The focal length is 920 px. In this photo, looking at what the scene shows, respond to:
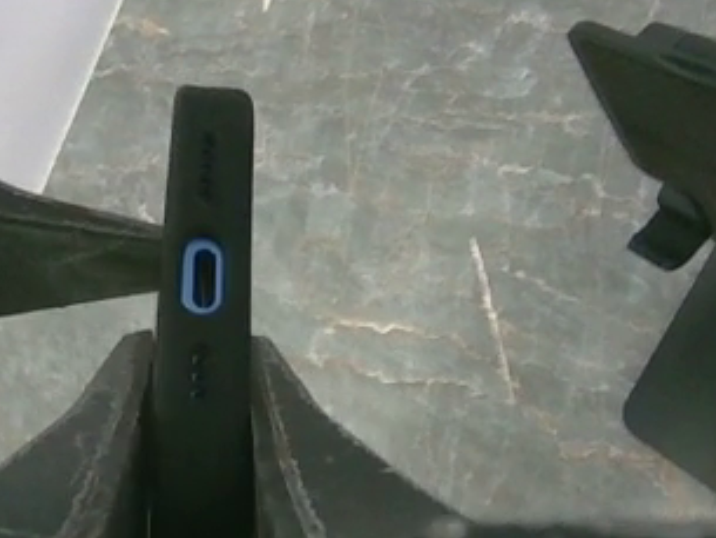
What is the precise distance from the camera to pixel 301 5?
488 millimetres

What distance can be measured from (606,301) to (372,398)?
0.117m

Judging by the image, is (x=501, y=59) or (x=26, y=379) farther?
(x=26, y=379)

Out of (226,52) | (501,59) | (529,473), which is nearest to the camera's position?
(529,473)

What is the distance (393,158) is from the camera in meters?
0.431

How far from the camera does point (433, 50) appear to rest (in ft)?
1.390

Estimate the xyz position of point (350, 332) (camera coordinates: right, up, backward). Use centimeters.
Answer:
(-0.5, -2.9, -43.5)

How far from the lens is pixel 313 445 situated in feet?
0.326

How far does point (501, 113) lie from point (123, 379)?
0.987 ft

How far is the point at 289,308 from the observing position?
1.519ft

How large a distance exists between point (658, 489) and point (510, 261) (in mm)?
101

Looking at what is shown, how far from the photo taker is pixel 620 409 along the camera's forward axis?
34.7 cm

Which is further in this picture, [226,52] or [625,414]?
[226,52]

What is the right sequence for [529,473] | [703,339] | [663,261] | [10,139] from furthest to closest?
[10,139], [529,473], [703,339], [663,261]

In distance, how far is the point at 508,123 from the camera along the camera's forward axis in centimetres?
39.3

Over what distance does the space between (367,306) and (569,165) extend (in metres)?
0.113

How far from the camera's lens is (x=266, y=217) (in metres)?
0.484

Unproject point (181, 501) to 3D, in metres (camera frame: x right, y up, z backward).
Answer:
(-0.022, -0.029, -0.112)

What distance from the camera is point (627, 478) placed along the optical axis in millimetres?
342

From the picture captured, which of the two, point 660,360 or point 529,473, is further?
point 529,473

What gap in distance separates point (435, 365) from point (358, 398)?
45mm

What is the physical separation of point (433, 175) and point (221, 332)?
0.304 metres

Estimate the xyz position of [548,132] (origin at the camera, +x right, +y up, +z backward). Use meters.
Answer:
(0.074, 0.055, -0.380)
